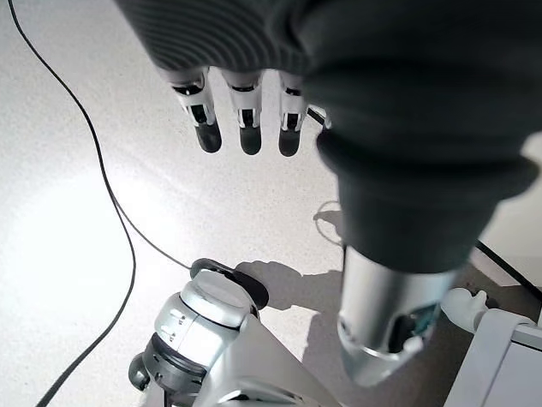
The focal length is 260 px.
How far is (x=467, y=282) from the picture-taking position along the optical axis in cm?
78.3

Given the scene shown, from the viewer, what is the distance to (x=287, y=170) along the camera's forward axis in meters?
0.706

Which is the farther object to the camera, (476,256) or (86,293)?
(476,256)

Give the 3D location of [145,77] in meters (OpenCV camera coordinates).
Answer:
(-0.309, -0.308, 0.676)

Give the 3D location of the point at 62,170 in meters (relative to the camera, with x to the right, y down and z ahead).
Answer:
(-0.479, -0.073, 0.609)

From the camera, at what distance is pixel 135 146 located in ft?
2.111

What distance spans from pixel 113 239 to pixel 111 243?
10 mm

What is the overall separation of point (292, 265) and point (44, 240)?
0.568 m

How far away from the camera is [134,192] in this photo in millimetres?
623

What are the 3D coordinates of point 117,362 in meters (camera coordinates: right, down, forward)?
(-0.336, 0.348, 0.550)

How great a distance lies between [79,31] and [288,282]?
80.4 cm

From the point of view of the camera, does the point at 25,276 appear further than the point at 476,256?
No

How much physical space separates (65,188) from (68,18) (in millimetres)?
425

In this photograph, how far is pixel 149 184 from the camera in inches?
24.89

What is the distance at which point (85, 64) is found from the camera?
2.165 ft

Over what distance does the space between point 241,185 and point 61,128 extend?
1.431ft

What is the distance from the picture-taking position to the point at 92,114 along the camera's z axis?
2.105ft

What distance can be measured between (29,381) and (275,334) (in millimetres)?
527

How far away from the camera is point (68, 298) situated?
1.828 feet

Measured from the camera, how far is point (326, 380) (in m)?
0.623
